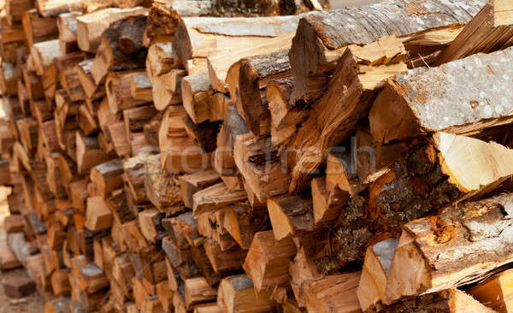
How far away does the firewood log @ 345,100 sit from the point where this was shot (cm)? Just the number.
116.3

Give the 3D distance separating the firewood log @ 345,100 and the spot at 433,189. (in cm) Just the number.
17.1

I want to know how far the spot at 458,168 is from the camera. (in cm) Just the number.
109.4

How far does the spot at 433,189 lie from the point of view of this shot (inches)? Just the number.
44.9

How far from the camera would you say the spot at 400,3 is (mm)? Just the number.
1285

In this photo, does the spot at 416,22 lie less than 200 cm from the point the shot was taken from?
Yes

